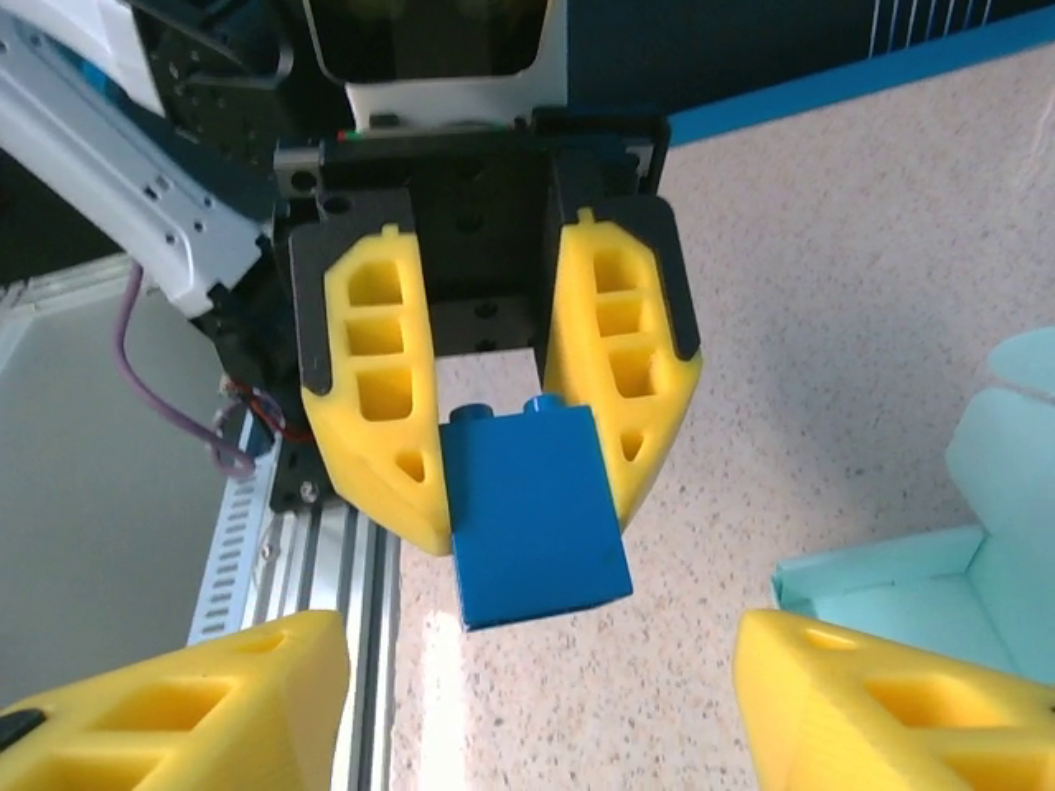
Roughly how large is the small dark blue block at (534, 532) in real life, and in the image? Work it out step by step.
True size ≈ 3.8 cm
Endpoints: (515, 416), (549, 614)
Size in the image = √((549 - 515)² + (614 - 416)²) = 201 px
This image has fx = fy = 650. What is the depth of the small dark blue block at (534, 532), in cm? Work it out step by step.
Distance from the camera = focal length · true size / size in the image = 650 · 3.8 / 201 = 12.3 cm
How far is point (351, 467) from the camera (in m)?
0.124
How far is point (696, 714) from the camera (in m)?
0.330
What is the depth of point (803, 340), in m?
0.458
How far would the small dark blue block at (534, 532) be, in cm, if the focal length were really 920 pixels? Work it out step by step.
Distance from the camera = focal length · true size / size in the image = 920 · 3.8 / 201 = 17.4 cm
